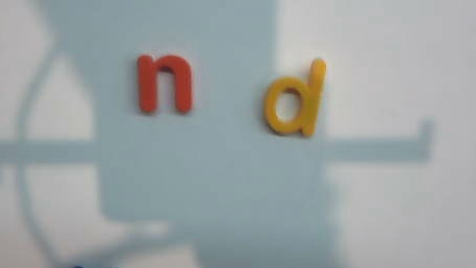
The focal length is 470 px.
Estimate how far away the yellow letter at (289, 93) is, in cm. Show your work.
Actual size ≈ 2.2 cm
Edge pixels: (268, 90), (319, 99)
Apparent size = √((319 − 268)² + (99 − 90)²) = 52 px
Depth = focal length × actual size ÷ apparent size = 470 × 2.2 ÷ 52 = 19.9 cm
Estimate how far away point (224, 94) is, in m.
0.202
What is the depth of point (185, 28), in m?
0.195
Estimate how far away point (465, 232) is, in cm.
22.0
